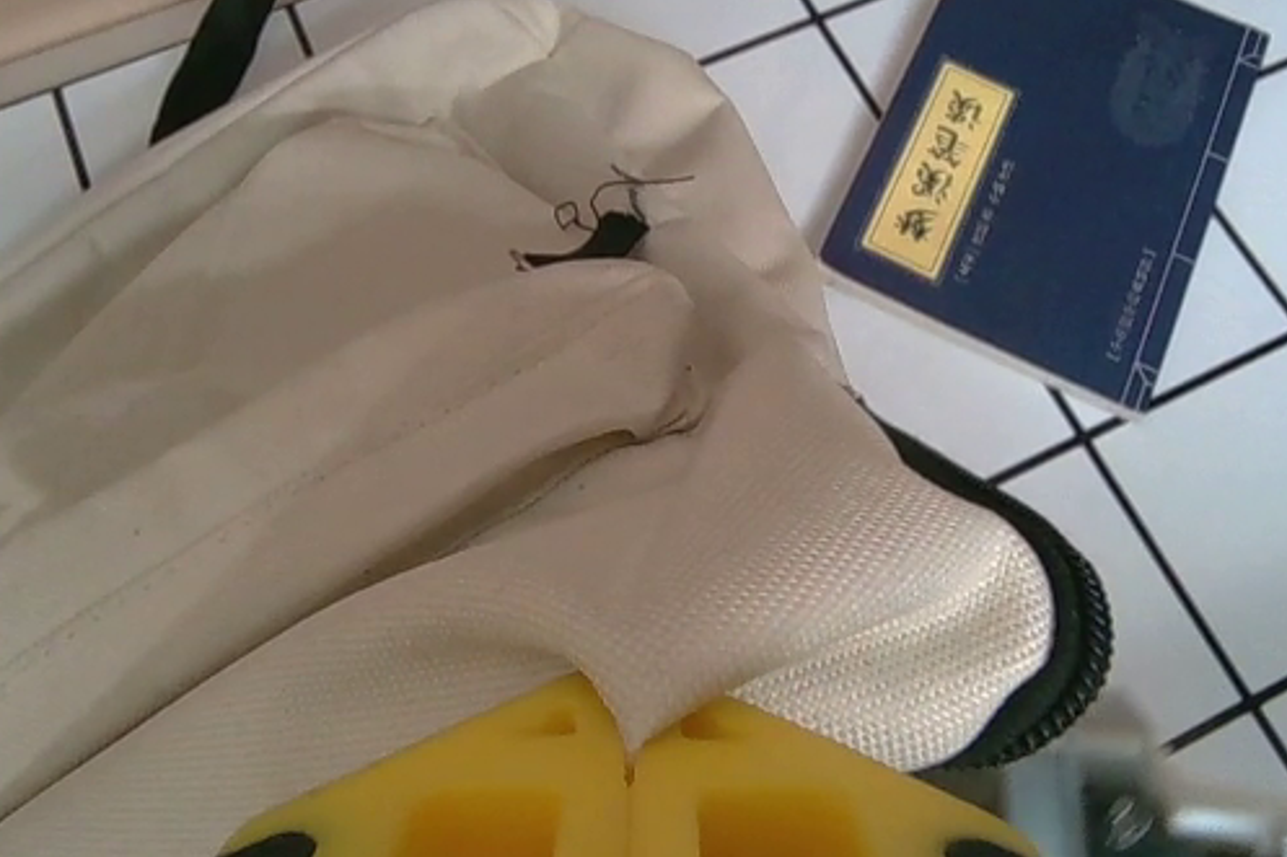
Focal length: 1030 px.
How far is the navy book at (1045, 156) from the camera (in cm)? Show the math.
Actual span ≈ 12.8 cm
Endpoints: (898, 90), (1205, 228)
Span in pixels = √((1205 − 898)² + (228 − 90)²) = 337 px
Distance = focal length × actual span ÷ span in pixels = 1030 × 12.8 ÷ 337 = 39.1 cm
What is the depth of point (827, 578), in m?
0.091
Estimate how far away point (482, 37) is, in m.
0.391
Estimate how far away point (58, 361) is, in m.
0.353
